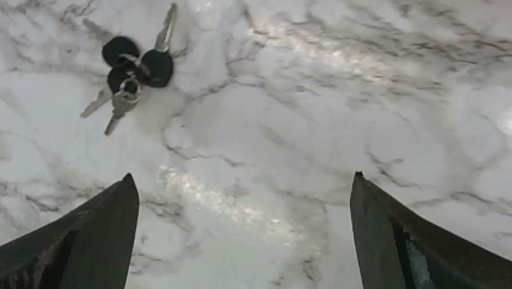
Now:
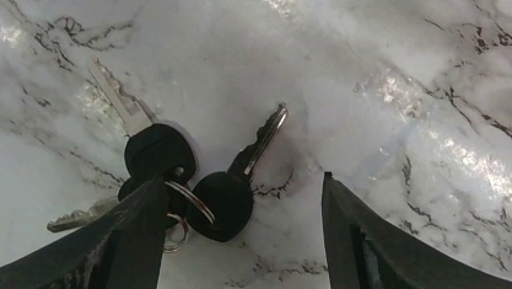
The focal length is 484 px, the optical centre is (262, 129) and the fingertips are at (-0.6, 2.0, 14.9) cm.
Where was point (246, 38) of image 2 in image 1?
out of view
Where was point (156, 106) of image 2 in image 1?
[117, 30]
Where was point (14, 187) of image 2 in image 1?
[63, 100]
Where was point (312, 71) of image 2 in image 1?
out of view
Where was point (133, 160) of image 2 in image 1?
[108, 59]
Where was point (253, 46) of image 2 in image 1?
out of view
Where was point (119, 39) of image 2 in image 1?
[95, 5]
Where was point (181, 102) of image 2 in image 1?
[127, 23]
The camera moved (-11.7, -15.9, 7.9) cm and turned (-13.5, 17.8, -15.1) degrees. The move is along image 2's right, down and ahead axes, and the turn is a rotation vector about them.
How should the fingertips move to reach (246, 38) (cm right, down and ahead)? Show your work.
In image 1: out of view, so can't triangulate
Estimated depth ≈ 16.7 cm
Right of the camera = (x − centre x) × depth / focal length = (246 − 262) × 16.7 / 484 = -0.6 cm
Down from the camera = (y − centre y) × depth / focal length = (38 − 129) × 16.7 / 484 = -3.1 cm
Offset = (right, down, depth) − fingertips = (-0.6, -3.1, 16.7) − (-0.6, 2.0, 14.9) = (0.0, -5.1, 1.8) cm
Is that point where the fingertips would close? no
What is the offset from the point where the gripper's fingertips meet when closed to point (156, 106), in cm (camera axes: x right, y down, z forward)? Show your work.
In image 1: (117, 30)
Lens distortion: small
Without the rotation = (117, 30) rotated by (13.5, -17.8, 15.1) degrees = (-36, -193)
Parallax in y = -193 − 106 = -299 px
Pixels from centre = -193 − 129 = -322 px
Depth = (focal length × move down − pixels from centre × move ahead) / parallax = (484 × (-15.9) − (-322) × 7.9) / (-299) = (-7695.6 − (-2543.8)) / (-299) = -5151.8 / (-299) = 17.2 cm
Right of the camera = (x − centre x) × depth / focal length = (156 − 262) × 17.2 / 484 = -3.8 cm
Down from the camera = (y − centre y) × depth / focal length = (106 − 129) × 17.2 / 484 = -0.8 cm
Offset = (right, down, depth) − fingertips = (-3.8, -0.8, 17.2) − (-0.6, 2.0, 14.9) = (-3.2, -2.8, 2.3) cm
Is that point where the fingertips would close? no
